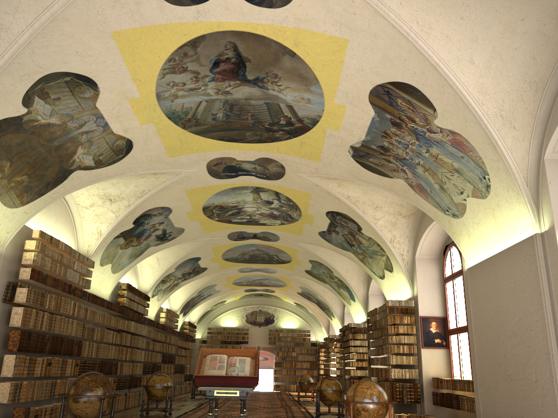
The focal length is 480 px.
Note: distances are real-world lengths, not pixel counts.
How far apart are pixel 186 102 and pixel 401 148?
5060mm

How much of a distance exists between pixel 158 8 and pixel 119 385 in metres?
15.3

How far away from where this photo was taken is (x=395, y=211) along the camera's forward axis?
15.5 metres

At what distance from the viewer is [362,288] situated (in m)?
23.7

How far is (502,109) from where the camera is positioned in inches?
333

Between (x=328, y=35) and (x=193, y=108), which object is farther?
(x=193, y=108)

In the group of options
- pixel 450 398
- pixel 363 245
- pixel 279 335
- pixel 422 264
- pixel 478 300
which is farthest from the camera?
pixel 279 335

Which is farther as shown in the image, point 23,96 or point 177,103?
point 177,103

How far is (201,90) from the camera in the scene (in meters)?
10.7

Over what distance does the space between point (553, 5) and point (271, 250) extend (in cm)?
1884

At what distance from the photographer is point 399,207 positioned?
602 inches

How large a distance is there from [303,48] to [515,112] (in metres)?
3.99

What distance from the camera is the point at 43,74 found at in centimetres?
886

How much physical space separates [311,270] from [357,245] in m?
8.40

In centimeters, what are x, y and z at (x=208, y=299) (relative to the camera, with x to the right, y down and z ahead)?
(-517, 590, 3539)

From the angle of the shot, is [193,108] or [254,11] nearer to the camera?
[254,11]

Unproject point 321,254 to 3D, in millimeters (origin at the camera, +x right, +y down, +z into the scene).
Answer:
(2025, 1723, 22877)

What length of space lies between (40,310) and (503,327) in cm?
1152

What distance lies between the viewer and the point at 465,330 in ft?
45.5

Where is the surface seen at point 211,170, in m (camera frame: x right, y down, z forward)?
(-2.10, -1.49, 14.94)

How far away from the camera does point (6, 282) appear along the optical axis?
38.7ft

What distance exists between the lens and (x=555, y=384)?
7.87 meters

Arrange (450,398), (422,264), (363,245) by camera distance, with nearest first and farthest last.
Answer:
(450,398) < (422,264) < (363,245)
